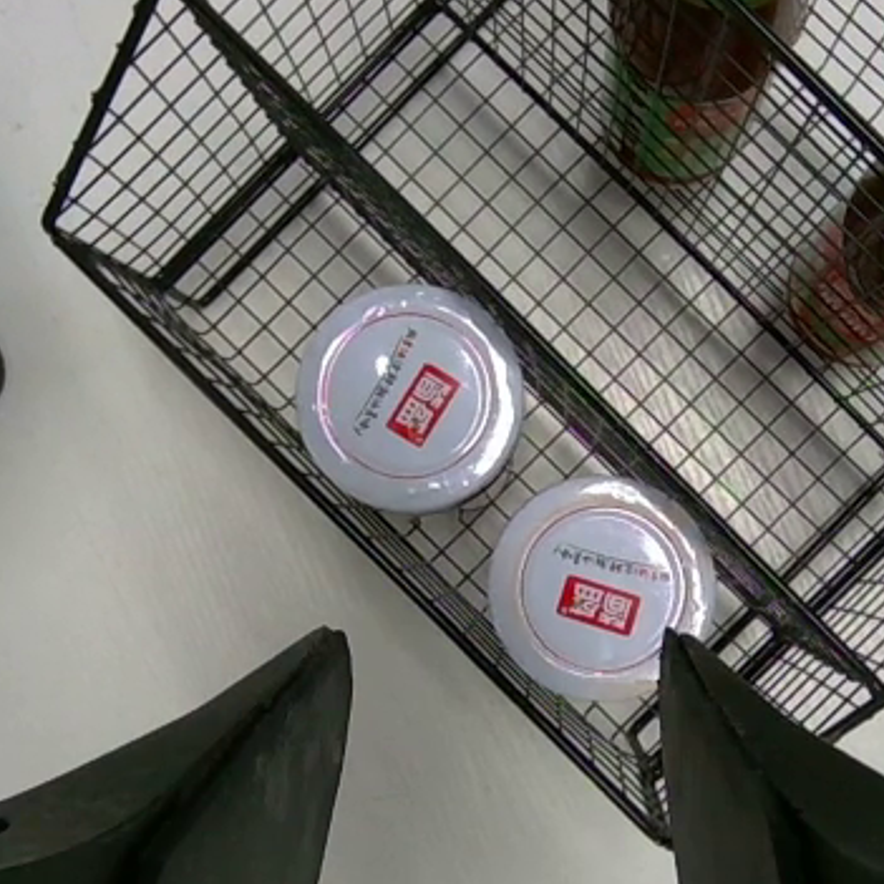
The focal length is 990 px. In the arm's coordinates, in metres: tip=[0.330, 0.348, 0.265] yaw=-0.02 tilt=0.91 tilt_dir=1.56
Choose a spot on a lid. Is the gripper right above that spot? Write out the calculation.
Lid: at (406, 376)
Going straight down, the gripper lands at: (527, 614)
Error right in the picture ≈ -0.032 m
Error up in the picture ≈ 0.062 m
Picture right, in the arm's axes = (cos(yaw), sin(yaw)) = (cos(-0.02), sin(-0.02)) = (1.000, -0.020)
Picture up, in the arm's axes = (-sin(yaw), cos(yaw)) = (0.020, 1.000)
Move = error right * picture right + error up * picture up = -0.032 * (1.000, -0.020) + 0.062 * (0.020, 1.000) = (-0.031, 0.063) m
Goal = tip + move = (0.330, 0.348) + (-0.031, 0.063) = (0.299, 0.411) m
Distance to move = sqrt((-0.031)^2 + 0.063^2) = 0.070 m
Lined up (within 0.02 m)? 0.070 >= 0.02, so no
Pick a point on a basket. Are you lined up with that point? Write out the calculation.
Basket: at (882, 522)
Going straight down, the gripper lands at: (527, 614)
Error right in the picture ≈ 0.135 m
Error up in the picture ≈ 0.031 m
Picture right, in the arm's axes = (cos(yaw), sin(yaw)) = (cos(-0.02), sin(-0.02)) = (1.000, -0.020)
Picture up, in the arm's axes = (-sin(yaw), cos(yaw)) = (0.020, 1.000)
Move = error right * picture right + error up * picture up = 0.135 * (1.000, -0.020) + 0.031 * (0.020, 1.000) = (0.136, 0.028) m
Goal = tip + move = (0.330, 0.348) + (0.136, 0.028) = (0.466, 0.376) m
Distance to move = sqrt(0.136^2 + 0.028^2) = 0.139 m
Lined up (within 0.02 m)? 0.139 >= 0.02, so no
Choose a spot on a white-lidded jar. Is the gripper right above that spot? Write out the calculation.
White-lidded jar: at (603, 567)
Going straight down, the gripper lands at: (527, 614)
Error right in the picture ≈ 0.020 m
Error up in the picture ≈ 0.012 m
Picture right, in the arm's axes = (cos(yaw), sin(yaw)) = (cos(-0.02), sin(-0.02)) = (1.000, -0.020)
Picture up, in the arm's axes = (-sin(yaw), cos(yaw)) = (0.020, 1.000)
Move = error right * picture right + error up * picture up = 0.020 * (1.000, -0.020) + 0.012 * (0.020, 1.000) = (0.020, 0.012) m
Goal = tip + move = (0.330, 0.348) + (0.020, 0.012) = (0.350, 0.360) m
Distance to move = sqrt(0.020^2 + 0.012^2) = 0.023 m
Lined up (within 0.02 m)? 0.023 >= 0.02, so no
